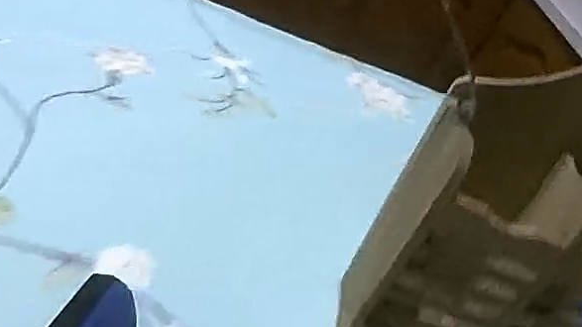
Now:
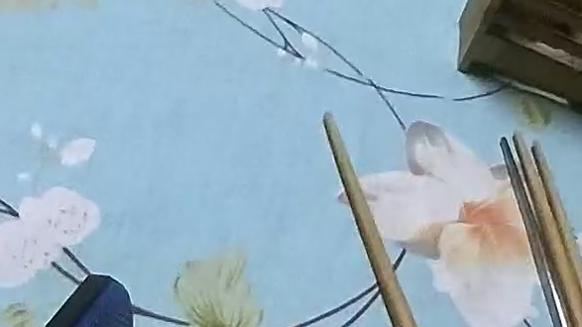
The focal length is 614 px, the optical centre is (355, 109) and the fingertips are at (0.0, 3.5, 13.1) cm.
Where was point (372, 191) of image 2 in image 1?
out of view
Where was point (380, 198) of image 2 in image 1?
out of view
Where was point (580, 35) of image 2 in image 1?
[464, 324]
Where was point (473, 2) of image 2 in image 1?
[353, 278]
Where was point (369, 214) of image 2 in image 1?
out of view
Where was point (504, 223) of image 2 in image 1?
out of view
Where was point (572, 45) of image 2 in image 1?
out of view
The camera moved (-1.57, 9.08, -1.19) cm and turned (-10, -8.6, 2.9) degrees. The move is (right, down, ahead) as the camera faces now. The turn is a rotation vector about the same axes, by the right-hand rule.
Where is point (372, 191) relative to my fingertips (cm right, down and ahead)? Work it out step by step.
Same point in image 1: out of view, so can't triangulate
Estimated depth ≈ 23.8 cm
Right of the camera = (x - centre x) · depth / focal length = (372 - 355) · 23.8 / 614 = 0.7 cm
Down from the camera = (y - centre y) · depth / focal length = (191 - 109) · 23.8 / 614 = 3.2 cm
From the fingertips = (right, down, depth) - fingertips = (0.7, 3.2, 23.8) - (0.0, 3.5, 13.1) = (0.7, -0.3, 10.7) cm
Is that point where the fingertips would close? no
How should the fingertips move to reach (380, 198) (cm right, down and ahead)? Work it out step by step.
Same point in image 1: out of view, so can't triangulate
Estimated depth ≈ 23.7 cm
Right of the camera = (x - centre x) · depth / focal length = (380 - 355) · 23.7 / 614 = 1.0 cm
Down from the camera = (y - centre y) · depth / focal length = (198 - 109) · 23.7 / 614 = 3.4 cm
From the fingertips = (right, down, depth) - fingertips = (1.0, 3.4, 23.7) - (0.0, 3.5, 13.1) = (1.0, -0.1, 10.6) cm
Is that point where the fingertips would close? no
